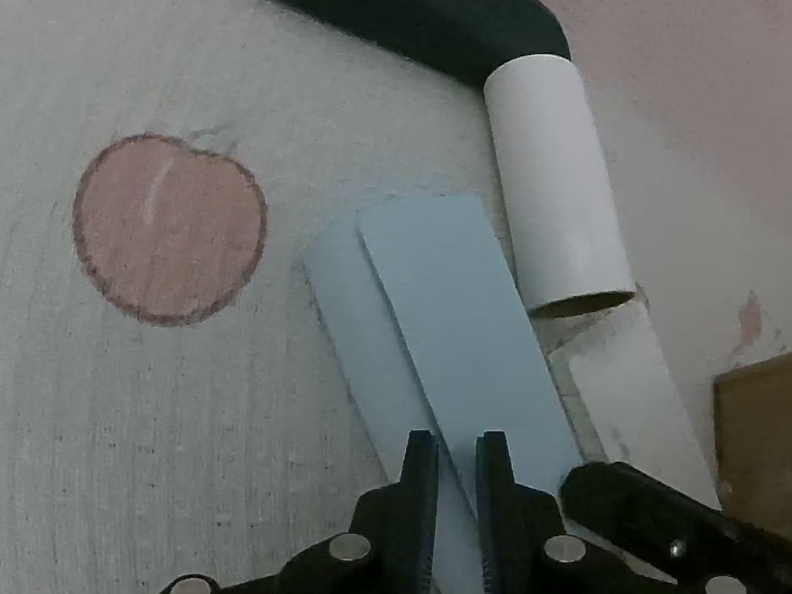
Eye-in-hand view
The answer for where the pale blue oblong case at [454, 344] is vertically in the image relative to the white cardboard tube is down.
The direction the white cardboard tube must move sideways to be horizontally centred in the image is left.
